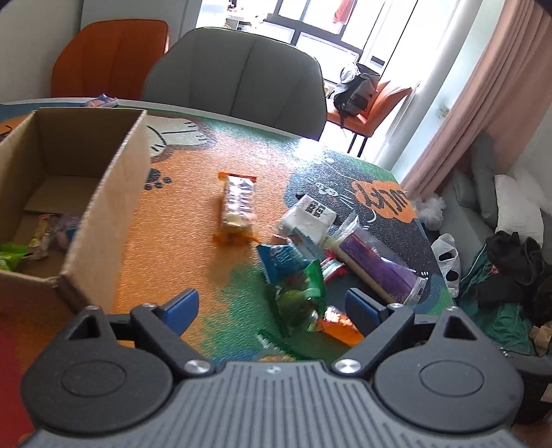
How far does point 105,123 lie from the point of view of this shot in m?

0.210 m.

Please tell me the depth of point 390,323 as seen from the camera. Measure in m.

Approximately 0.082 m.

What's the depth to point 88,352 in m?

0.055 m, roughly.

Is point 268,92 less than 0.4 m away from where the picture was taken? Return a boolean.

False

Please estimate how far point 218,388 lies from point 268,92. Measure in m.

Somewhere around 0.666 m.

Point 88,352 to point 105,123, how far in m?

Roughly 0.247 m.

